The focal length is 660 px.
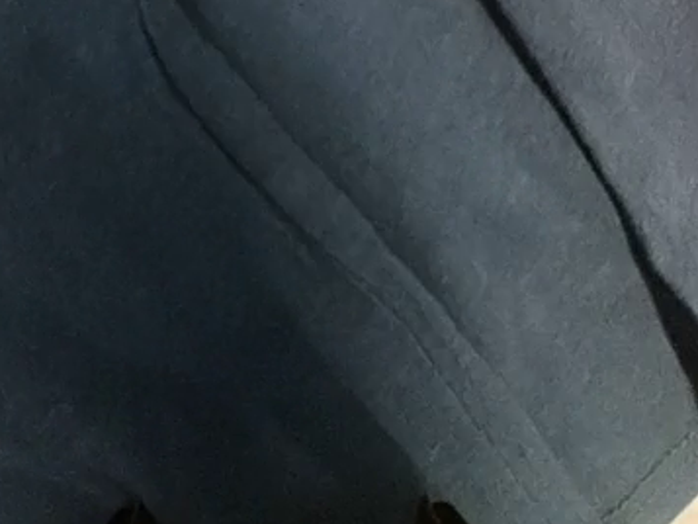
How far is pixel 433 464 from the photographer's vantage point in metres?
0.108

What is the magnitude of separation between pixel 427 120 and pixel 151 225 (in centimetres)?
4.1

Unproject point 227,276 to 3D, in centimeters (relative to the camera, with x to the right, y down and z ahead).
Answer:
(-1.6, 0.2, 8.8)

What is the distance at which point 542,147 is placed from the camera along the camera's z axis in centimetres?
9.9

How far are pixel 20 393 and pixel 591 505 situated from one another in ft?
0.354

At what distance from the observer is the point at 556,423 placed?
0.376 feet

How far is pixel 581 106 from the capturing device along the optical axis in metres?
0.098

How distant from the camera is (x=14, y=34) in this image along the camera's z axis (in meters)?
0.071

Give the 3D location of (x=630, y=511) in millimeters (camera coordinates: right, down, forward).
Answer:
(62, 55, 129)

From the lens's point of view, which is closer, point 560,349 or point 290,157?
point 290,157

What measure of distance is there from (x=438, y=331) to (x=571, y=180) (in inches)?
1.27

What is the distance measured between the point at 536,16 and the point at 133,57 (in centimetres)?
6.0

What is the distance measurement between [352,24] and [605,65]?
0.140 feet

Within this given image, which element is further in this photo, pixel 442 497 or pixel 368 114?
pixel 442 497

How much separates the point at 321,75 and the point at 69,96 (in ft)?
0.109

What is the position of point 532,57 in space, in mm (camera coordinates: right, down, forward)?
(28, -30, 95)

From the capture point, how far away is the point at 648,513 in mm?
131

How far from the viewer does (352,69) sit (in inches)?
3.44

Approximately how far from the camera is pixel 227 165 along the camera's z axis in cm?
8.3

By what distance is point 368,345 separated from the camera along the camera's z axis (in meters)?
0.098
